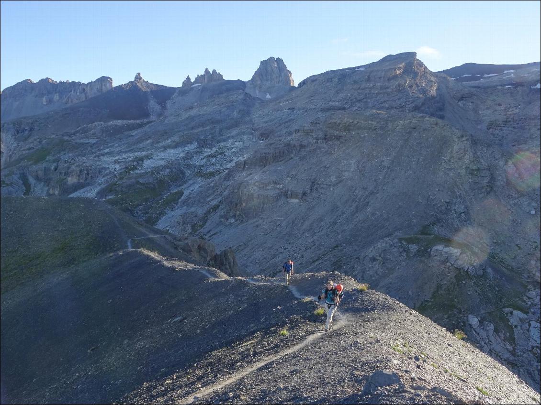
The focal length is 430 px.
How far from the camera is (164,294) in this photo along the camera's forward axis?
2630 cm

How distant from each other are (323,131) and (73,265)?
55.5 metres

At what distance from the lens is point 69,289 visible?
2797 centimetres

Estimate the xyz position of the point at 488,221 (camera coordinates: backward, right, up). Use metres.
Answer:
(-56.09, 28.47, -2.44)

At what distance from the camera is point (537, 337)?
3806cm

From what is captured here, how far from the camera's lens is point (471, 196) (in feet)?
192

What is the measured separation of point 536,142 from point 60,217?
3053 inches

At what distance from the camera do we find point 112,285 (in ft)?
91.2

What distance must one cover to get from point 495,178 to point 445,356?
170ft

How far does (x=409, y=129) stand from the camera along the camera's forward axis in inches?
2726

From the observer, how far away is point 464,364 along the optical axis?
1778 centimetres

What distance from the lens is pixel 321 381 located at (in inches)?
503

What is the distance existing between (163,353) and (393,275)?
1224 inches

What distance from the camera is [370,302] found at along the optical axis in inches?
872

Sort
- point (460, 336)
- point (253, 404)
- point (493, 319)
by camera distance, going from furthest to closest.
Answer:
point (493, 319) > point (460, 336) > point (253, 404)

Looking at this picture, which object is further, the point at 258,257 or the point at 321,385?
the point at 258,257

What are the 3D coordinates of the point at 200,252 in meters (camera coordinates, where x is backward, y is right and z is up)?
(-40.91, -6.69, -4.75)

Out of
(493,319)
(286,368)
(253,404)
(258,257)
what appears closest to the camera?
(253,404)

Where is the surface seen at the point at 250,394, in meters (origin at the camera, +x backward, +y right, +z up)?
(-12.66, -0.60, -5.68)

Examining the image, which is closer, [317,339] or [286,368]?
[286,368]

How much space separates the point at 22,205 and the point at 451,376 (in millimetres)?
33736

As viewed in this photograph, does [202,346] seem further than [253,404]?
Yes

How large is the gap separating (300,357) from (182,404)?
14.3 feet
